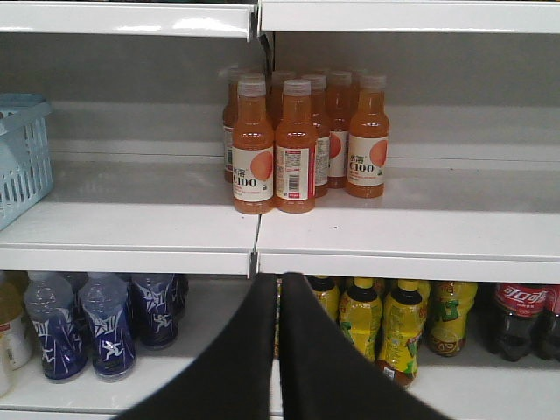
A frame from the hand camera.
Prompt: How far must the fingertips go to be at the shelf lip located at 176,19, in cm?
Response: 40.5

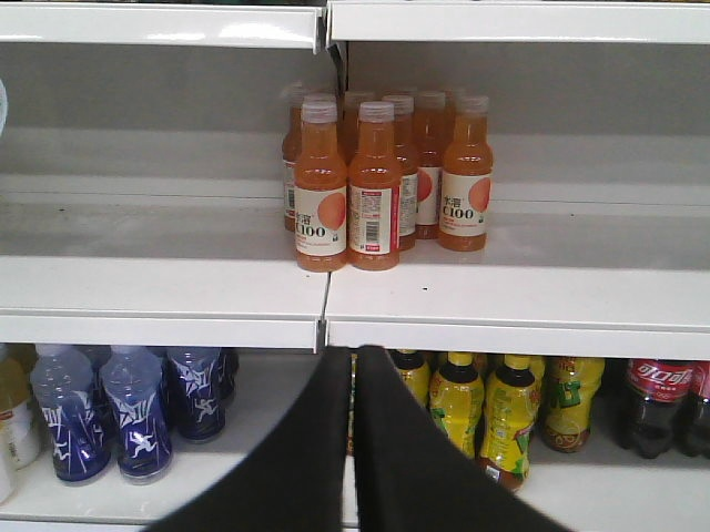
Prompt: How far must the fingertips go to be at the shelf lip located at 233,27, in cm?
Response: 40.4

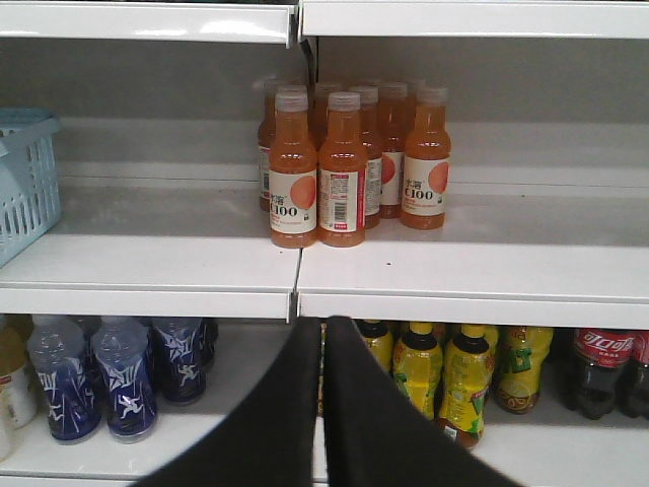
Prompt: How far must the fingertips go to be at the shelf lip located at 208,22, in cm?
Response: 40.3

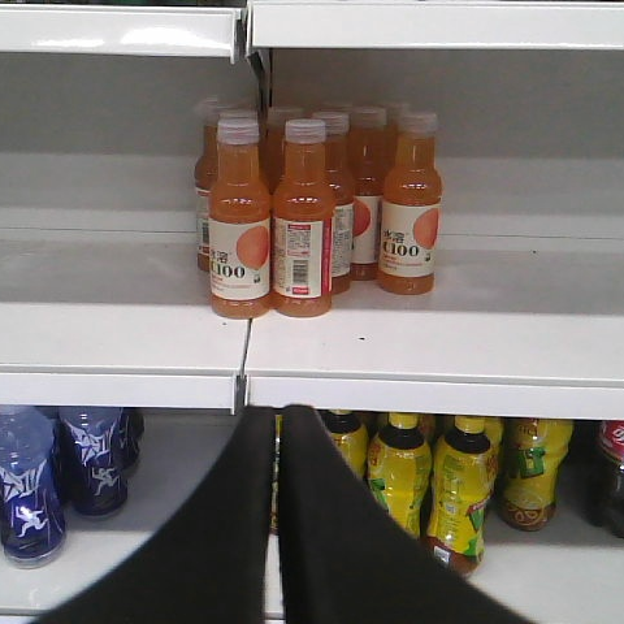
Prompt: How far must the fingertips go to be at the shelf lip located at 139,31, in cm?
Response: 40.3

